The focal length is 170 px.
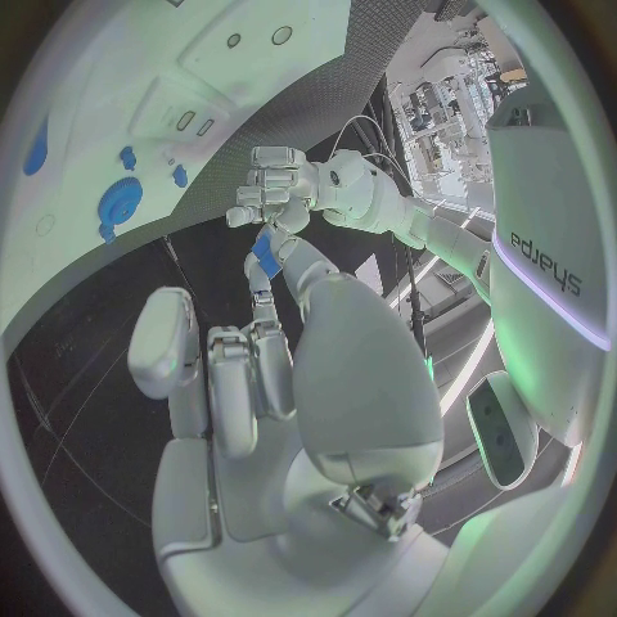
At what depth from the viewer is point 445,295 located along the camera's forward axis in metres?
2.344

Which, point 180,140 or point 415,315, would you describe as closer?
point 180,140

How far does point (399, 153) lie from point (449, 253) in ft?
3.251

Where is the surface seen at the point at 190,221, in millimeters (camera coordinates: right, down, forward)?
(-315, -194, 403)

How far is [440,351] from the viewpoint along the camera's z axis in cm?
204.2

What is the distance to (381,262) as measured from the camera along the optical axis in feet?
3.891

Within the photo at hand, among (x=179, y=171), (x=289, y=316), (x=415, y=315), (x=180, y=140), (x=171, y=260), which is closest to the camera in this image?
(x=180, y=140)

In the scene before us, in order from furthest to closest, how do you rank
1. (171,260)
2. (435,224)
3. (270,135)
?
1. (171,260)
2. (435,224)
3. (270,135)

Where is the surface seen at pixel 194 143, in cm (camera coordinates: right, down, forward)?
(-14.0, -17.1, 15.8)

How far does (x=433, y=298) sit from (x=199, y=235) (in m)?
3.239

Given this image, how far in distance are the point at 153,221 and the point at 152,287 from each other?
0.599 m

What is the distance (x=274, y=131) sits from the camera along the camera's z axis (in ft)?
0.918

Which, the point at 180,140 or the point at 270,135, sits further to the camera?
the point at 270,135

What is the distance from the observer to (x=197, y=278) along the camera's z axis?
2.858ft

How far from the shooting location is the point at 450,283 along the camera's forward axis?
2.306 m

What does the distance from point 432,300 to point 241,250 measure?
9.813 ft

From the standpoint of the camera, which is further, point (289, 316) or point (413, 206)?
point (289, 316)

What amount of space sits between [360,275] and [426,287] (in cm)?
227.6

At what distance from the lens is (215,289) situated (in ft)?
3.026

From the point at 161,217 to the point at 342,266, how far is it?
40.48 inches

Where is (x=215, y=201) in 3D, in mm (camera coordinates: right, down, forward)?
(-247, -241, 415)

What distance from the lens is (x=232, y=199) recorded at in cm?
51.1

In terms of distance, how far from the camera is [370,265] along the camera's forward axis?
116.8 cm
